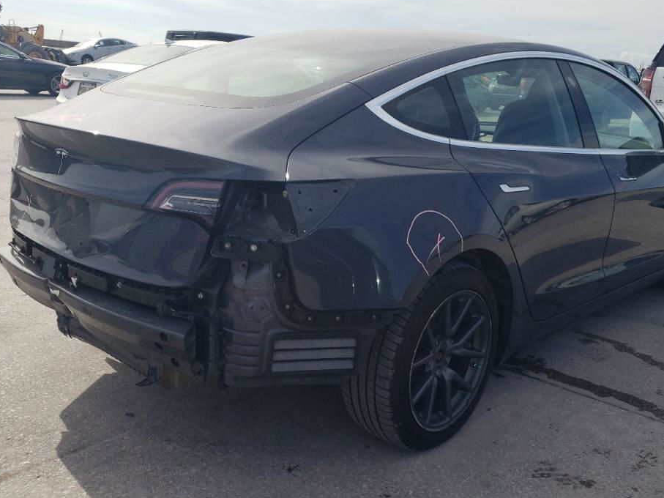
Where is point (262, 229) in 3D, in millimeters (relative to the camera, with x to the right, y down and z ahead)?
(-220, -61, 2570)

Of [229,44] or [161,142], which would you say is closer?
[161,142]

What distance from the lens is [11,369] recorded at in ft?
12.6

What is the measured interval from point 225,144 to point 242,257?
0.40 meters

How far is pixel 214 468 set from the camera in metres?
3.07

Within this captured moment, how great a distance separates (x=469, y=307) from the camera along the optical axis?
10.8ft

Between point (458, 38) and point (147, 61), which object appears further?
point (147, 61)

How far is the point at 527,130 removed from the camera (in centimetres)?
368

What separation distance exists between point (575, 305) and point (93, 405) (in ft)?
7.73

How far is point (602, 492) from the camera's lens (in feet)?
9.87

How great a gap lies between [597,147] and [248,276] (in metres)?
2.30

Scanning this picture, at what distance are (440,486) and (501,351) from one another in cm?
85

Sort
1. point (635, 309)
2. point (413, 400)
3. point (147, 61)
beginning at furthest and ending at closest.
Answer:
point (147, 61)
point (635, 309)
point (413, 400)

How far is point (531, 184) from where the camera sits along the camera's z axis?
3.51 meters

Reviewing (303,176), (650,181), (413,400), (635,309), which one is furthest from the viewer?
(635,309)

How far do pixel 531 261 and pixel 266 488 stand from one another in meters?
1.51

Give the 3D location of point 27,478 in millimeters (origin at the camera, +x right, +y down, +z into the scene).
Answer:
(-1093, 825, 2940)

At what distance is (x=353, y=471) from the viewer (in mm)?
3093

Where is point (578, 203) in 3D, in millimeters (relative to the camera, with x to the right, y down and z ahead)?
(1173, -218, 3803)

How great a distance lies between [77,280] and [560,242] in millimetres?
2128

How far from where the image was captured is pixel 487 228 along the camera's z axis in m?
3.20

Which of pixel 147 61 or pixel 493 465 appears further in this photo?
pixel 147 61

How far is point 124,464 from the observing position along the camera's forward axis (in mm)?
3059
